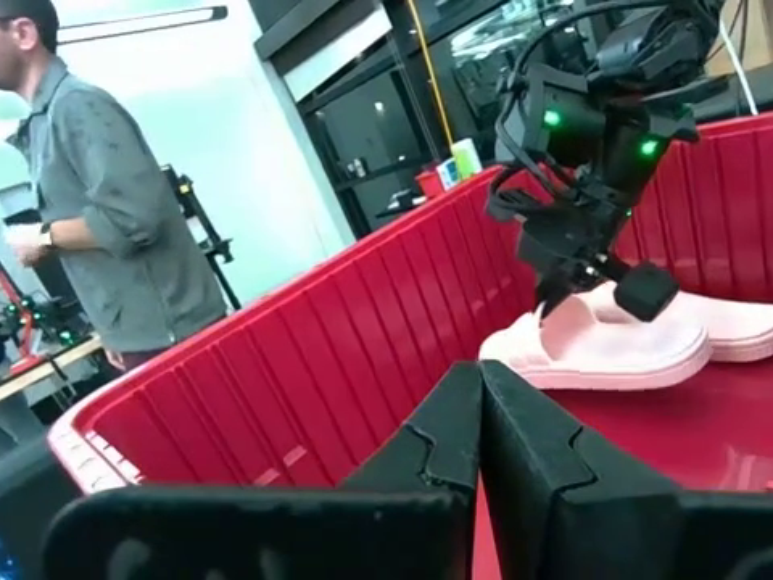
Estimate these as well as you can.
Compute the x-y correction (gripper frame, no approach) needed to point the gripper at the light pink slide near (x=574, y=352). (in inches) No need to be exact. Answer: 5 inches right, 7 inches down
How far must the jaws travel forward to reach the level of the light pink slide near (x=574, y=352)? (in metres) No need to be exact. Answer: 0.37 metres
